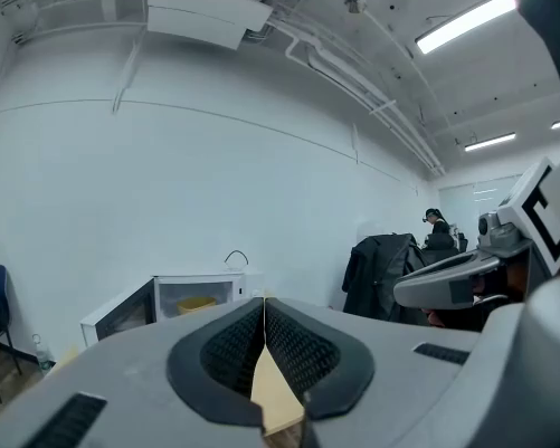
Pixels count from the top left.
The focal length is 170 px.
Operator: How far into the scene is the container at (x=196, y=305), counting from the camera?
Robot: 0.65 metres
Operator: Report the point-to-point distance between the spot at (x=260, y=177) and the spot at (x=237, y=216).
Robot: 0.37 metres
